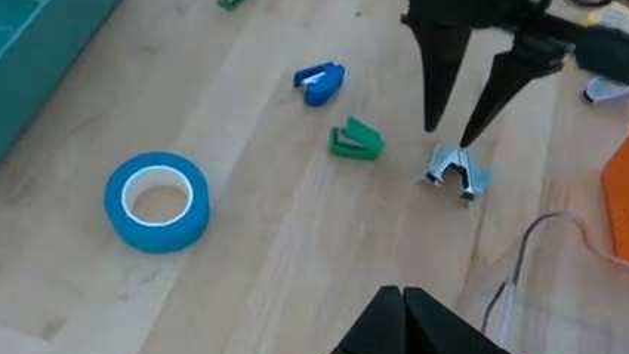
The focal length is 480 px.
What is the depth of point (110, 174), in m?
0.323
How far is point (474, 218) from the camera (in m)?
0.375
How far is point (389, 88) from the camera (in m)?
0.408
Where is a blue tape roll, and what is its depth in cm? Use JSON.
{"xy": [151, 169], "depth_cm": 30.6}
